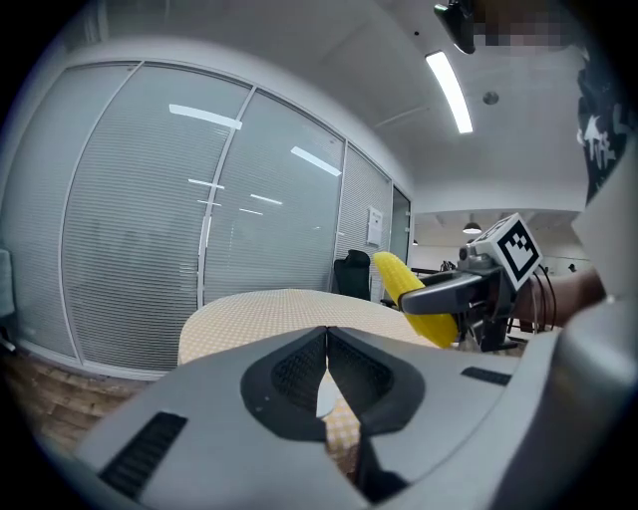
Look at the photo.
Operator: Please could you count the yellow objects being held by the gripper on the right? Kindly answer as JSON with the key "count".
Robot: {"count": 1}
Operator: I'd like to know how much farther the surface at <338, 175> is than the surface at <291, 126> from where the camera is.
Robot: 36.2cm
Operator: Depth reading at the corn cob seen at <397, 274>?
Robot: 17.7cm
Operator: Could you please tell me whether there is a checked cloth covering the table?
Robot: Yes, there is.
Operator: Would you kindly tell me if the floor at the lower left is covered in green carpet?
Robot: No, it isn't.
Operator: what is distance of the surface at <233, 354> to the camera
Robot: 6.9cm
Operator: Distance of the corn cob seen at <397, 274> relative to the surface at <409, 254>?
Robot: 296.2cm
